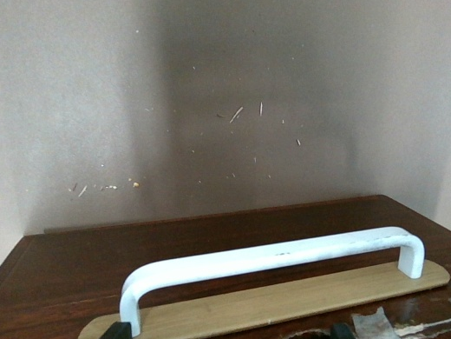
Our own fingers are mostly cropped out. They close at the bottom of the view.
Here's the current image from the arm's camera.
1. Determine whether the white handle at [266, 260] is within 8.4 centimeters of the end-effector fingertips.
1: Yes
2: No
1
